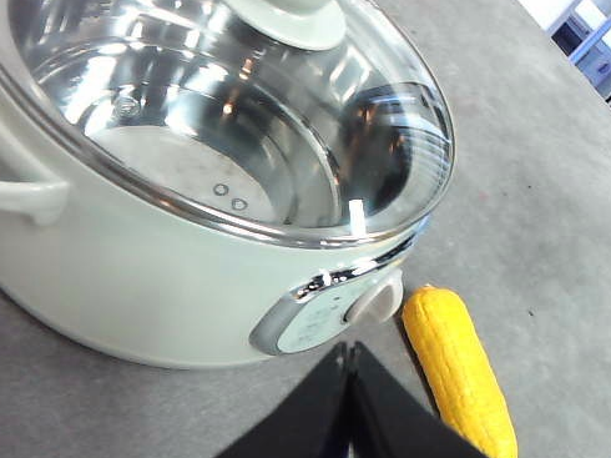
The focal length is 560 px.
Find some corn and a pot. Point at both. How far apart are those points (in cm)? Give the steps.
Corn: at (437, 321), depth ≈ 39.0 cm
Pot: at (196, 167), depth ≈ 38.6 cm
Difference across the image ≈ 19.5 cm
Depth difference = 39.0 - 38.6 = 0.4 cm
Straight-line distance = √(difference across the image² + depth difference²) = √(19.5² + 0.4²) = 19.5 cm
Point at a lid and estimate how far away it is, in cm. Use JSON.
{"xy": [235, 84], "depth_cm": 38.9}
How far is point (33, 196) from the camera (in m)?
0.20
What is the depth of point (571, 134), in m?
0.77
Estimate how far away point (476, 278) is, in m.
0.49
